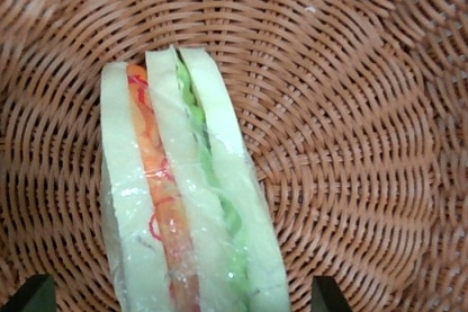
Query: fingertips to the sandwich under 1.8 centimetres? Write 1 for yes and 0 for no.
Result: 0
